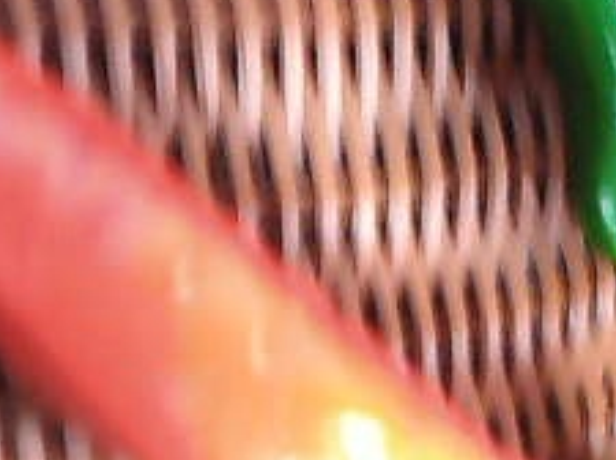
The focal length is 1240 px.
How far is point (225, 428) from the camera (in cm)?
13.3
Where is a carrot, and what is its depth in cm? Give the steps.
Location: (91, 231)
Edge pixels: (115, 443), (283, 266)
Size in pixels = sqrt((283 - 115)^2 + (443 - 266)^2) = 244 px
Real size: about 2.7 cm
Distance from the camera = focal length * real size / size in pixels = 1240 * 2.7 / 244 = 13.7 cm
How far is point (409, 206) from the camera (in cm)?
17.1
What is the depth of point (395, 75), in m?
0.168
